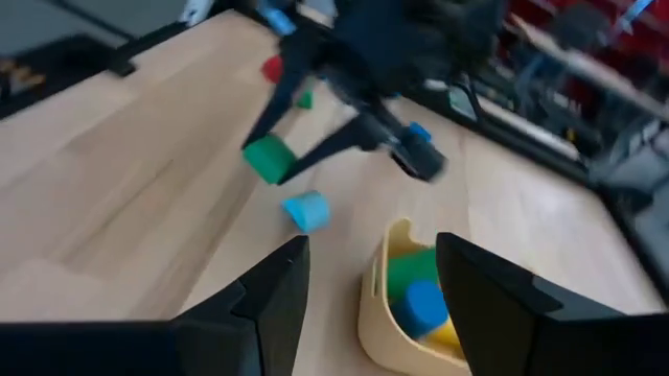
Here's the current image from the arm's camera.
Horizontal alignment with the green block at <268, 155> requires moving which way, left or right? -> Left.
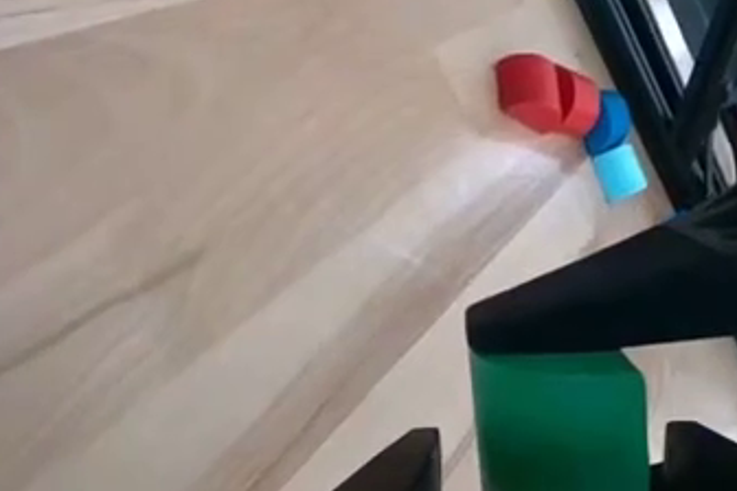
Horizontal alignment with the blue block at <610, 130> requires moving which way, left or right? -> Right.
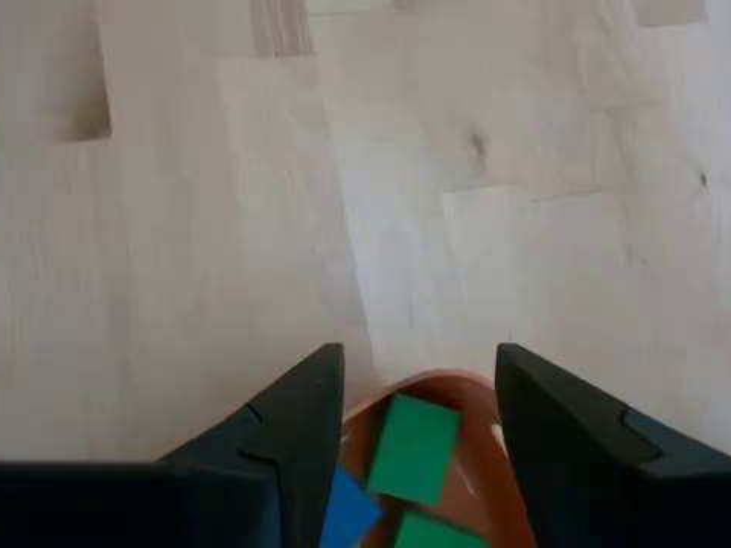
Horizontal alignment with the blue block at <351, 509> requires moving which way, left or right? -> Left.
